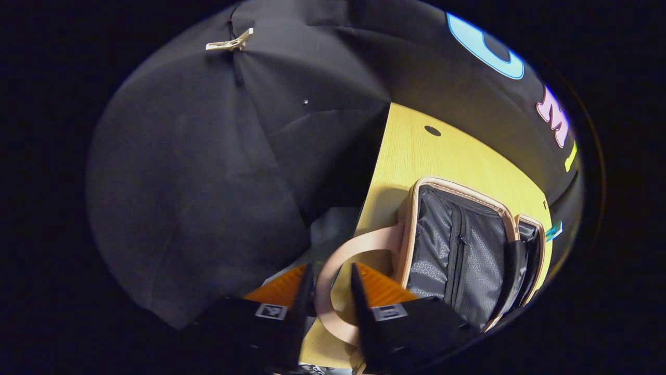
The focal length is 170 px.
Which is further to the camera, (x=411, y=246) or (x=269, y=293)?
(x=411, y=246)

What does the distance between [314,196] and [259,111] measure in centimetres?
40.4

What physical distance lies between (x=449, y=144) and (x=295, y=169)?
474 mm

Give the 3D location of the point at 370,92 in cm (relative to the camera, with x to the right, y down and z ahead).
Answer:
(12.2, -35.9, 44.0)

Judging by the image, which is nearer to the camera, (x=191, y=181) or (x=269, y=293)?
(x=269, y=293)

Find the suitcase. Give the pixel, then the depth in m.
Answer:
(458, 250), 0.143 m

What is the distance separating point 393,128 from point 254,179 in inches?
15.07

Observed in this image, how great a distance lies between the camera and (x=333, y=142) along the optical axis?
0.547 metres

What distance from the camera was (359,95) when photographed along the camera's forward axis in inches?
17.42

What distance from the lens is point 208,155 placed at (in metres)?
0.265

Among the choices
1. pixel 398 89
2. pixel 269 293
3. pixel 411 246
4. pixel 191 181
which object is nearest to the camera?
pixel 269 293

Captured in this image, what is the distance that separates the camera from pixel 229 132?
28.3cm

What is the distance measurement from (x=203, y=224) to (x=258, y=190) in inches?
7.23

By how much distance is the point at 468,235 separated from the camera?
151 millimetres

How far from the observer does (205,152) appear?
0.838 feet

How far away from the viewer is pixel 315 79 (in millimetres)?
351

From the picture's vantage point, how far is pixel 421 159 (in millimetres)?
320

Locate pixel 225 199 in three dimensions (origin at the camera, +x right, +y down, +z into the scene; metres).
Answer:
(-0.262, 0.024, 0.346)
